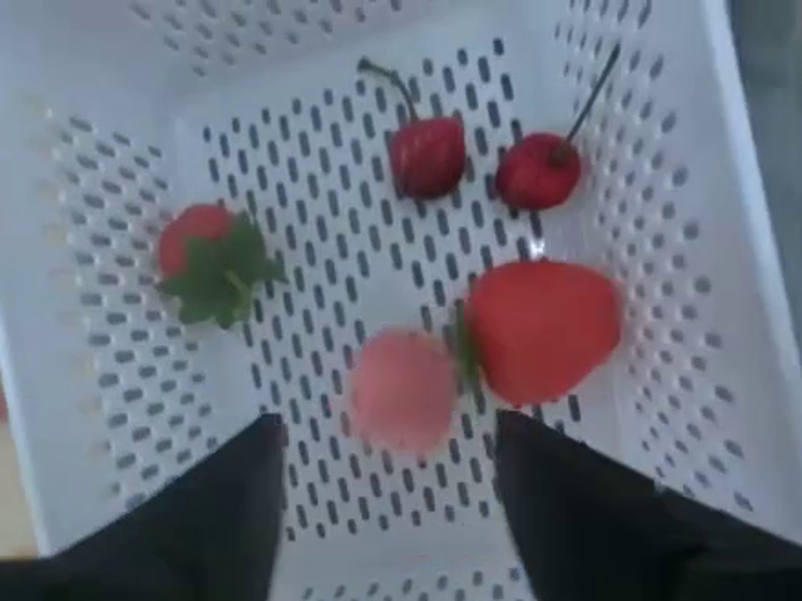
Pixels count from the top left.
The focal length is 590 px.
### For a viewer looking at a mirror reflection of this photo, which item sits on the left-hand side, the large strawberry at [536, 329] or the small strawberry at [205, 256]?
The large strawberry

### If this photo were mirrored side-to-side, on which side of centre would the small strawberry at [205, 256] be: left or right?
Right

